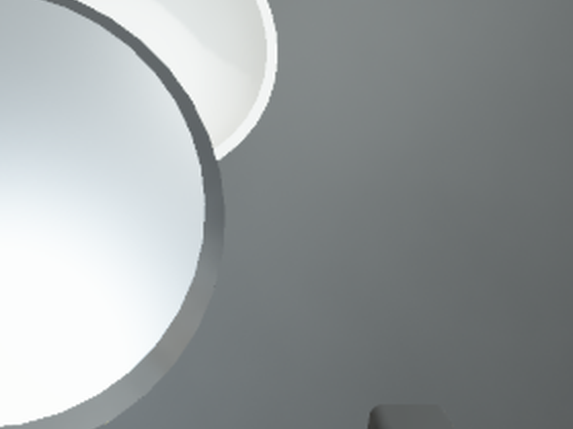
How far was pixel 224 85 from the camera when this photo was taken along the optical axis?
235mm

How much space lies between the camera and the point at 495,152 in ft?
0.91

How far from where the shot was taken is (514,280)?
267 mm

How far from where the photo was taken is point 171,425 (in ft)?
0.71

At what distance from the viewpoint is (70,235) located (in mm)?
99

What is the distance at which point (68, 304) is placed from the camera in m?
0.10

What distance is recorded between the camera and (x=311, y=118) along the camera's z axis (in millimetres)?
255

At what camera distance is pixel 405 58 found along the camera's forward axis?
27.3cm

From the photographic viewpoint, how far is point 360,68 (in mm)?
266
